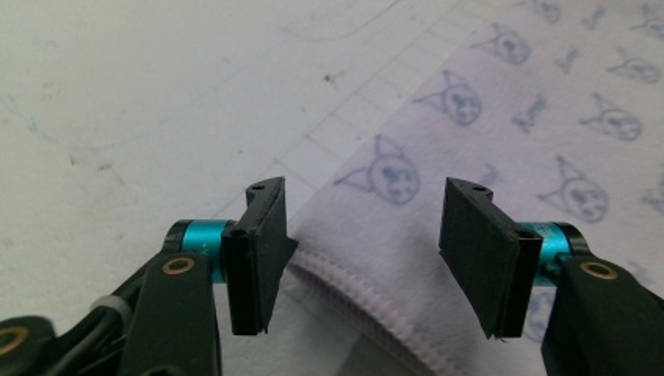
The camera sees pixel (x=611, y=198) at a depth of 14.8 cm.
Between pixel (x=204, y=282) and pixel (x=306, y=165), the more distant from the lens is pixel (x=306, y=165).
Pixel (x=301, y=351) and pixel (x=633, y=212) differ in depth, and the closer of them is pixel (x=301, y=351).
